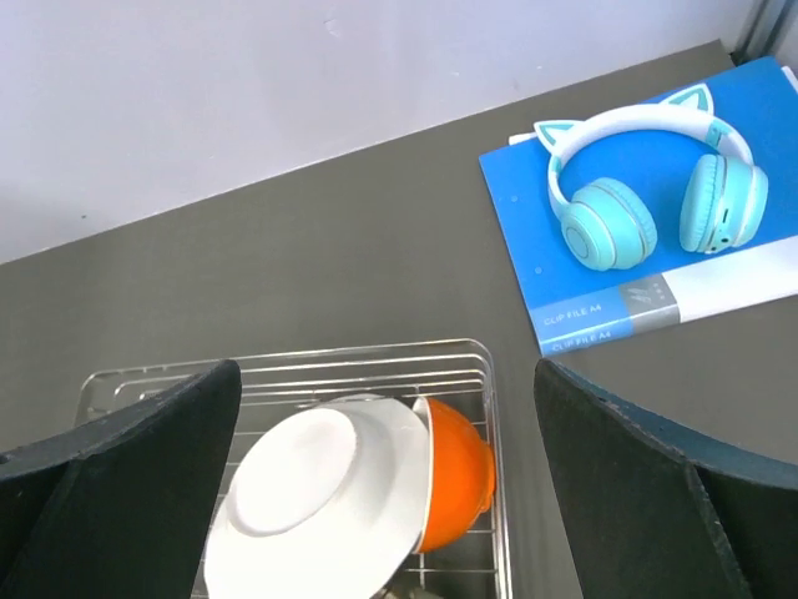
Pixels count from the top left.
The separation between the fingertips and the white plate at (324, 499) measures 226 mm.
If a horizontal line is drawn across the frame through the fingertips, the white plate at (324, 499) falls below it.
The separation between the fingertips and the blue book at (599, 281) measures 375 mm.
